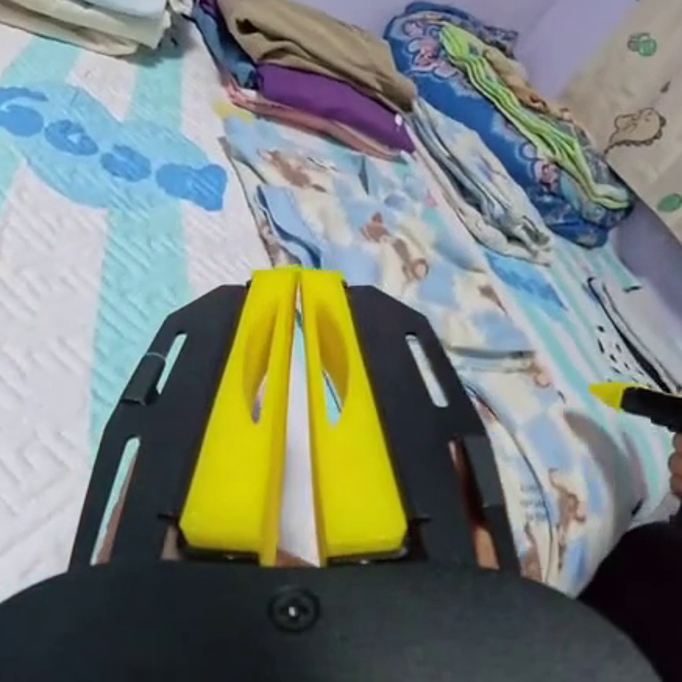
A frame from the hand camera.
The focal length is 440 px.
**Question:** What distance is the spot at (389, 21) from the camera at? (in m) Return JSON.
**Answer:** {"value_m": 1.201}

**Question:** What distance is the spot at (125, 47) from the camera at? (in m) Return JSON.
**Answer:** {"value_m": 0.359}

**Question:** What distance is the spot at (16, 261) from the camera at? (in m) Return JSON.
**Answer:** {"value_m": 0.189}

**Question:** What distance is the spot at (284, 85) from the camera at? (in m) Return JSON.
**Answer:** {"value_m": 0.446}

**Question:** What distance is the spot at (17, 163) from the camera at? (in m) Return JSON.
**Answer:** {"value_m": 0.221}

